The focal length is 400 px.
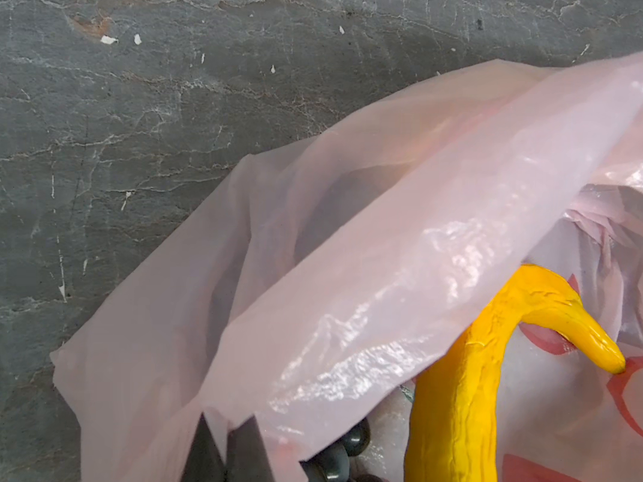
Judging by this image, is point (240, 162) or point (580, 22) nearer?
point (240, 162)

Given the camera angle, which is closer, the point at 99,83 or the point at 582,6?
the point at 99,83

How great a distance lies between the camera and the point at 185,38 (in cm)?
19.0

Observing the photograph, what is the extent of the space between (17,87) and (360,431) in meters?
0.197

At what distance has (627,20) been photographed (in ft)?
1.350

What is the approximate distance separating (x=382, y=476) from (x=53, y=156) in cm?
19.7

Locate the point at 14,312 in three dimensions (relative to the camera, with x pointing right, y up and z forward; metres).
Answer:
(-0.116, -0.026, 0.133)

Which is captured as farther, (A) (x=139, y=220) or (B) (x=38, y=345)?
(A) (x=139, y=220)

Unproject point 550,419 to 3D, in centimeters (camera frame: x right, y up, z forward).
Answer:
(11.4, -8.6, 25.3)

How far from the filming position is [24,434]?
13.0cm

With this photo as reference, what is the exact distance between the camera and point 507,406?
24.4cm

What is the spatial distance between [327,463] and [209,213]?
0.103 metres

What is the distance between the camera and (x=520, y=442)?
9.52 inches

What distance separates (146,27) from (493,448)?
8.85 inches

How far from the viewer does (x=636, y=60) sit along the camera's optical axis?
0.474 feet

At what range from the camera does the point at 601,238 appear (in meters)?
0.294

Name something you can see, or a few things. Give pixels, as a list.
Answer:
- plastic bag (462, 162)

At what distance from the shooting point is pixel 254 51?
0.688 ft
